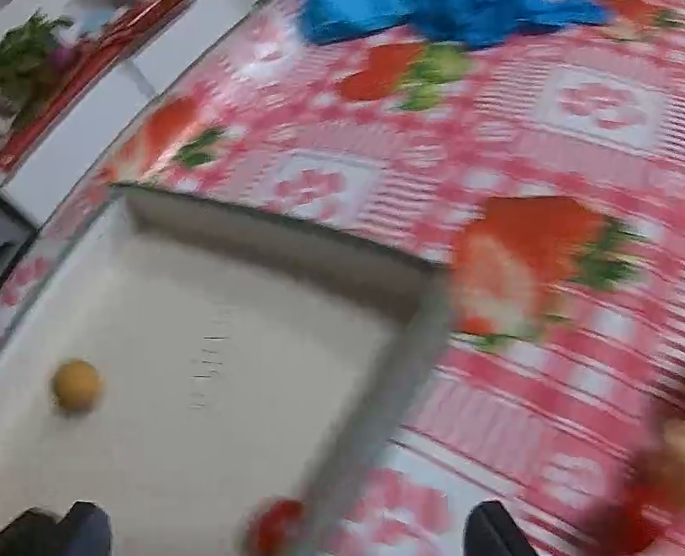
[request] From where this photo was taken, how far away is the crumpled blue cloth near 433,4? A rough figure will do. Spell it out.
[reply] thirty-four centimetres
[request] Report the depth value at the surface at 566,19. A rough figure will do. Spell it out.
[reply] thirty-one centimetres
[request] Determine whether the small red tomato-like fruit near 275,525 is positioned farther from the camera than the pink-and-red strawberry-print tablecloth near 592,109. Return a boolean.
[reply] false
[request] Let me know the depth of the surface at 86,243. A rough figure will do. Spell it out.
[reply] twenty-seven centimetres
[request] Compute the depth of the surface at 572,181 in camera coordinates. A rough figure will do. Spell it out.
[reply] twenty-three centimetres
[request] Distance of the surface at 334,25 from the lens? A rough figure will do. Spell it out.
[reply] thirty-six centimetres
[request] In this image, which is closer: the surface at 224,332 or the surface at 23,221?
[reply] the surface at 224,332
